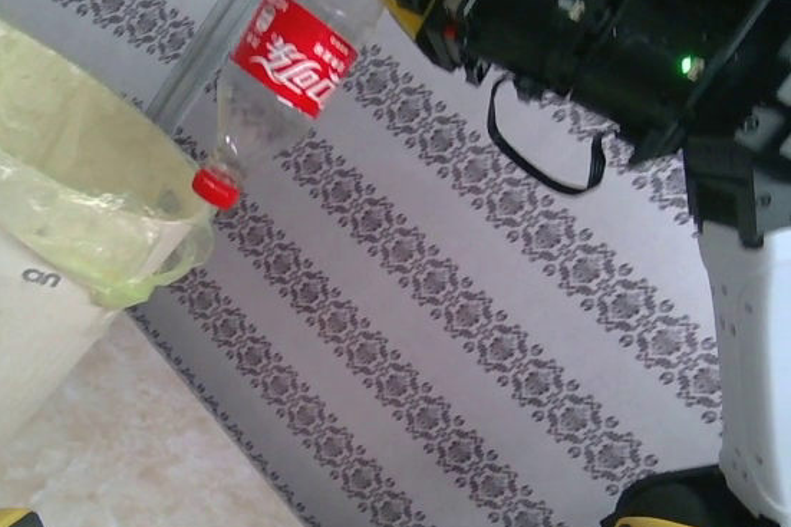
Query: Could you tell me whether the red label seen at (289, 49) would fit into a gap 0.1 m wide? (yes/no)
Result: Yes.
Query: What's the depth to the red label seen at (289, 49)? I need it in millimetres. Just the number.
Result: 308
